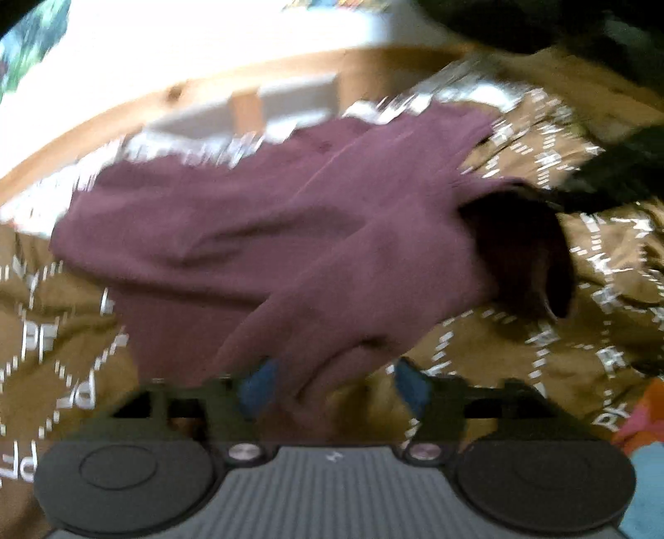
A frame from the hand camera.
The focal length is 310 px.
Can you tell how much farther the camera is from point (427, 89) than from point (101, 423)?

377 mm.

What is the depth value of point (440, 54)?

481 mm.

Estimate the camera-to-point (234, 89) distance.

384 mm.

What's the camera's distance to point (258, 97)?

412 mm.

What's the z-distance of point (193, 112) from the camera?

391 mm.

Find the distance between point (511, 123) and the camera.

308 mm.

